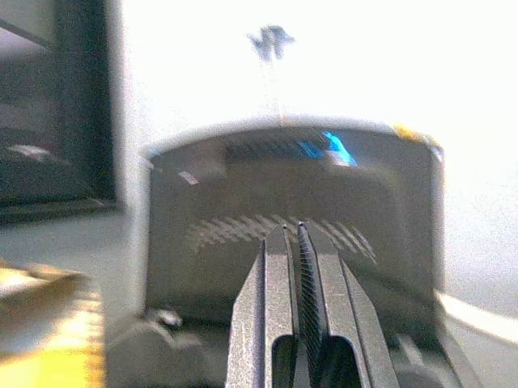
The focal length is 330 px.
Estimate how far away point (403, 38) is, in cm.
55.1
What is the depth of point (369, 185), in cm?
42.0
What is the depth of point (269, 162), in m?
0.454
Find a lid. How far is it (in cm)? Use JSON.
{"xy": [392, 232], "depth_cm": 41.2}
